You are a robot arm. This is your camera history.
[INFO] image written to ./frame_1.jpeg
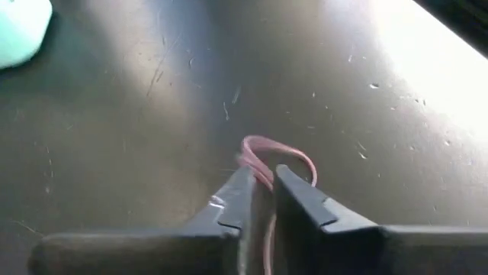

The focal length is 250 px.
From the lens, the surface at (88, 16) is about 25.6 cm away.
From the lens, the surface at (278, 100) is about 17.8 cm away.
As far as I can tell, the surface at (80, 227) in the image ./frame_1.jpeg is 15.2 cm from the camera.
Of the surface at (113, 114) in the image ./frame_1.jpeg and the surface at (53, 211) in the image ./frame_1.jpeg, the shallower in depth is the surface at (53, 211) in the image ./frame_1.jpeg.
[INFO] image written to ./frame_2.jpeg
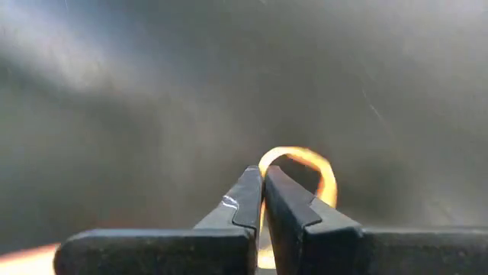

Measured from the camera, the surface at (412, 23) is 14.2 cm away.
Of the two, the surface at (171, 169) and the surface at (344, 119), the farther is the surface at (171, 169).
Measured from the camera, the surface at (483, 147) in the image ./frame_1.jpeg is 14.5 cm away.
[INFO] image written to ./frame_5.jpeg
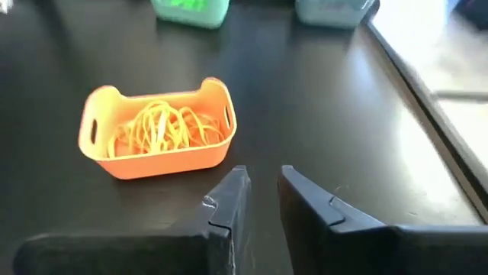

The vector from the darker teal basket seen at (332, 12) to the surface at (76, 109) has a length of 51.7 cm.
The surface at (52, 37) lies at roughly 43.3 cm from the camera.
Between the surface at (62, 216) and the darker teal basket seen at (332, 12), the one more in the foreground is the surface at (62, 216).
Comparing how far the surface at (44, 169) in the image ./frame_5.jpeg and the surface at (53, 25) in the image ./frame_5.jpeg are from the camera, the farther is the surface at (53, 25) in the image ./frame_5.jpeg.
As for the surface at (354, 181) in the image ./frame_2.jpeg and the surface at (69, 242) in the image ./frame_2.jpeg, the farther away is the surface at (354, 181) in the image ./frame_2.jpeg.
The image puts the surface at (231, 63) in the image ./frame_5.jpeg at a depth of 43.3 cm.
